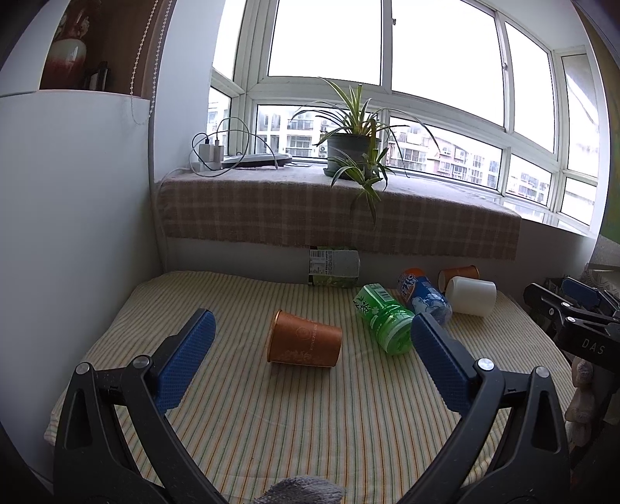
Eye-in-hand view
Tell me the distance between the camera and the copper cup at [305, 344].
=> 10.3 in
